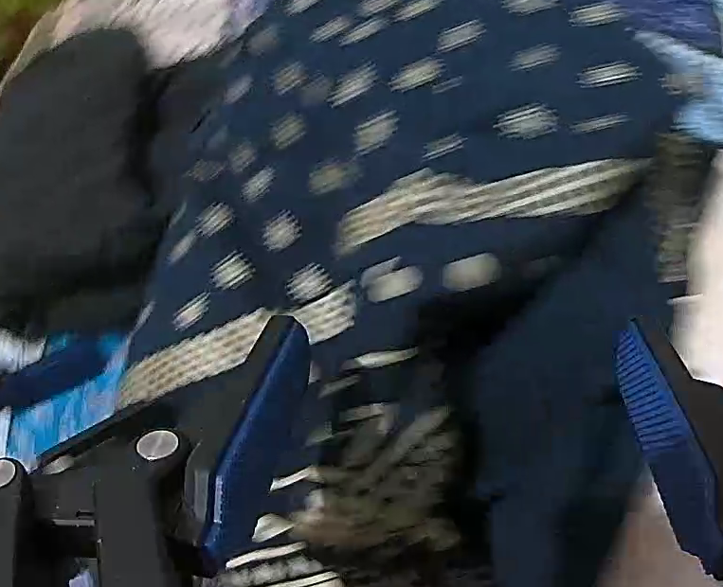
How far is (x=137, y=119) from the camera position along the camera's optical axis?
1.420 feet

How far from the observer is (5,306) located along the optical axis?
41.3cm

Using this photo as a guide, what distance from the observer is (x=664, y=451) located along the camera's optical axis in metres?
0.083

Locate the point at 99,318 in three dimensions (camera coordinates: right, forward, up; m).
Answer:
(-0.195, 0.407, -0.025)

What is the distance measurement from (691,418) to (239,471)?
2.66 inches

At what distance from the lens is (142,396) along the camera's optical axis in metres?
0.205

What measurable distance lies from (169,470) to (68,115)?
0.431m

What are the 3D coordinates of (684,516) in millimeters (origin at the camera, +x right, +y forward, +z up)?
(45, 72, -35)

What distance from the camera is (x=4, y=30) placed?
122.9 cm

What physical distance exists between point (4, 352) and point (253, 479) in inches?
18.88

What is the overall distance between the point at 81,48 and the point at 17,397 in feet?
1.209

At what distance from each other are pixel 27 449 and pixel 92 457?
0.298m

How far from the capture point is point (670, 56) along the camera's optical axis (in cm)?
30.5

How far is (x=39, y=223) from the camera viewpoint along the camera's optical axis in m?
0.351

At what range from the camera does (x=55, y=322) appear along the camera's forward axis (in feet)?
1.396

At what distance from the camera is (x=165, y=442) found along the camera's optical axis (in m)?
0.084

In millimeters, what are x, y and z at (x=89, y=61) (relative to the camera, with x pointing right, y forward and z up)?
(-248, 448, 190)
